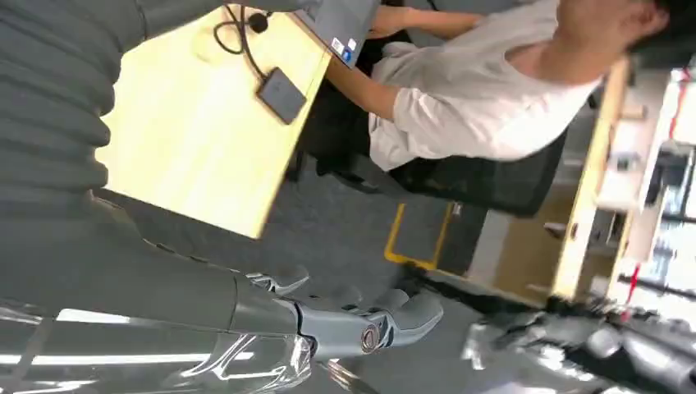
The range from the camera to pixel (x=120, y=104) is 43 cm.
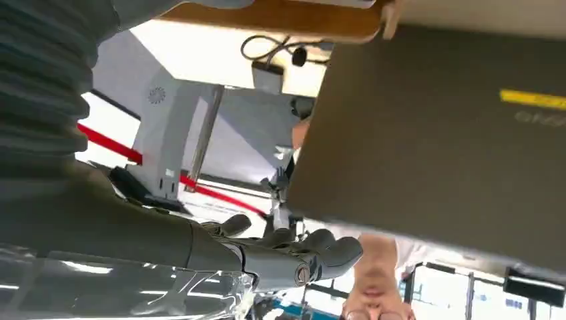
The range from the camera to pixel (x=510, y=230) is 16 cm.
